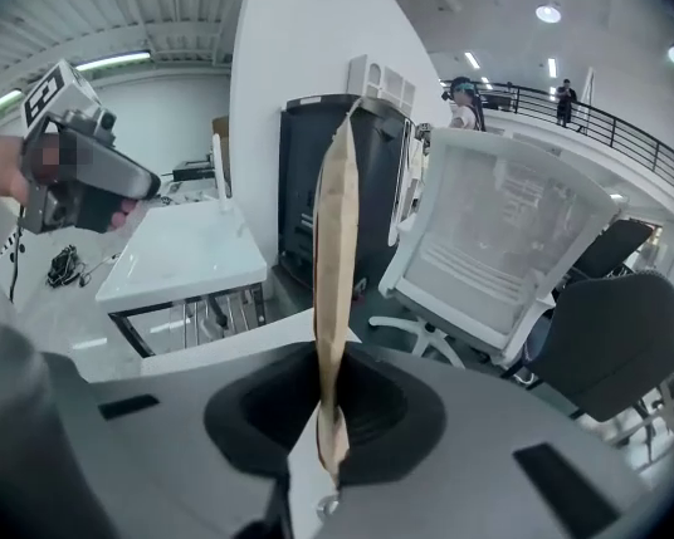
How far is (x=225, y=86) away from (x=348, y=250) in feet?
11.869

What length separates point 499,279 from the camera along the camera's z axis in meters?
0.432

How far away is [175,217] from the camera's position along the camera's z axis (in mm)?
672

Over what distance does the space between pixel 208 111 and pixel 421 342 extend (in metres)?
3.674

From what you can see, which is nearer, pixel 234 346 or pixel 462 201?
pixel 234 346

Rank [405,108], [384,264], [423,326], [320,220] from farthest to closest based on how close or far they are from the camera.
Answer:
[405,108]
[384,264]
[423,326]
[320,220]

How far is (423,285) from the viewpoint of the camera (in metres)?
0.556

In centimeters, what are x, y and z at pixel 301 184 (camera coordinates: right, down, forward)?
(-18.2, -43.4, 89.3)

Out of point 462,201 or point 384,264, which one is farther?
point 384,264

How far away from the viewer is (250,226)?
1.023 m

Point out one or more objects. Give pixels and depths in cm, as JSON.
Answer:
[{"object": "flat tan packet", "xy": [335, 259], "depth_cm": 7.7}]

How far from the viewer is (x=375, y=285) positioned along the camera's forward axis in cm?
120.0

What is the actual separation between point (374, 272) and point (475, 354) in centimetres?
74.9

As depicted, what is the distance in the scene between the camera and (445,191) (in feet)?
1.361

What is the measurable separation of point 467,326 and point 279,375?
0.571m

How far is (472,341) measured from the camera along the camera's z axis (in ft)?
1.560

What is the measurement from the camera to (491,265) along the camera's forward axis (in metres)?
0.433

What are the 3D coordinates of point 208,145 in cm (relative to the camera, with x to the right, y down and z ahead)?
(-200.4, -189.6, 220.1)
